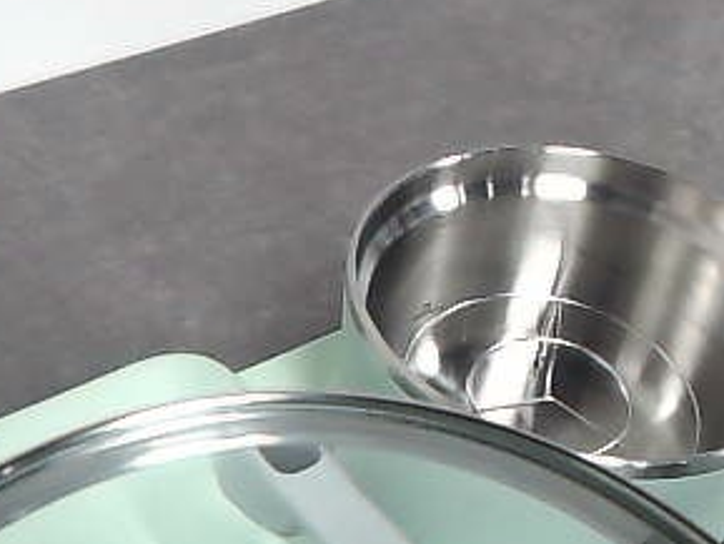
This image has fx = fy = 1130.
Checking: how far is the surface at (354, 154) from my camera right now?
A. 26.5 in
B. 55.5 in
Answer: A.
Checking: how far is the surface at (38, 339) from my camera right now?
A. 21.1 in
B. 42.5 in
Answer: A.
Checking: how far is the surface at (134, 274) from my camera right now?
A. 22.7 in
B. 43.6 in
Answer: A.
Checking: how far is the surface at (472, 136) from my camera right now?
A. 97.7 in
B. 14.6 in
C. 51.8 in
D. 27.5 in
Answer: D.
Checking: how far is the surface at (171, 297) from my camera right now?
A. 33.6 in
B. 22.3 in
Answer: B.
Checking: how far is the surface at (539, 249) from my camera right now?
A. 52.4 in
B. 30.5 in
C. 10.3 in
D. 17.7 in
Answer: D.
